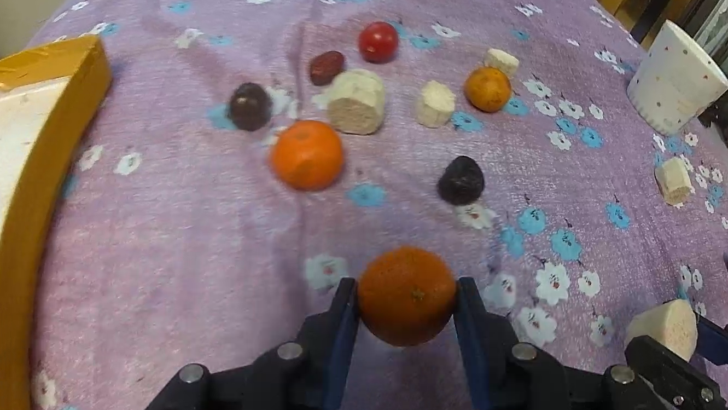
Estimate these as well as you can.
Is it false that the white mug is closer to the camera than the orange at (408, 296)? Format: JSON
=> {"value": "yes"}
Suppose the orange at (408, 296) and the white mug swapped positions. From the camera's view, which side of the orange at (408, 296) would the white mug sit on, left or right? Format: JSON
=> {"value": "left"}
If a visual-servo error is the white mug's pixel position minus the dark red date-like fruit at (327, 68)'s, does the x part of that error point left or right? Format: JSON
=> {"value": "right"}
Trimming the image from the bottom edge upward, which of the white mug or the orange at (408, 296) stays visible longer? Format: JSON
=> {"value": "the white mug"}
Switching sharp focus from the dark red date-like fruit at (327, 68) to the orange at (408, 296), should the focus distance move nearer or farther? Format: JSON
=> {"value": "nearer"}
